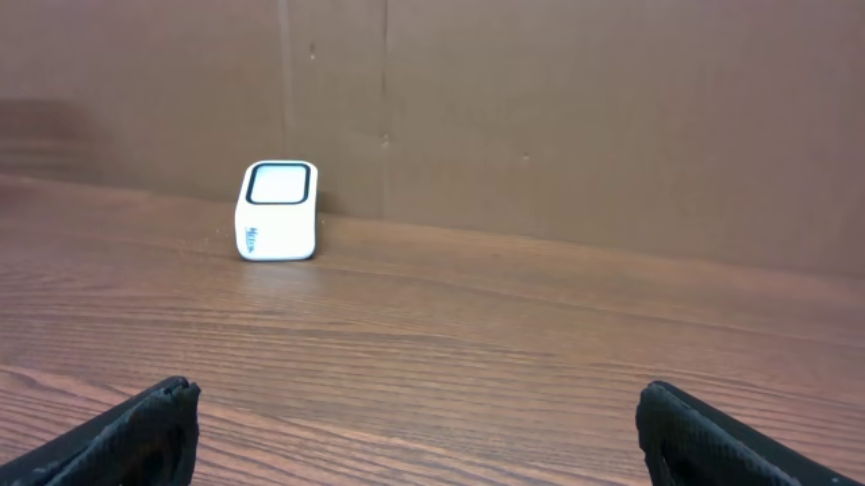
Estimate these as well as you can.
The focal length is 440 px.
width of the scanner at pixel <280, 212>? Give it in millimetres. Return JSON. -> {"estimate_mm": 89}
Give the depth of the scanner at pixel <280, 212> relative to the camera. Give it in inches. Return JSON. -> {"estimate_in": 19.9}
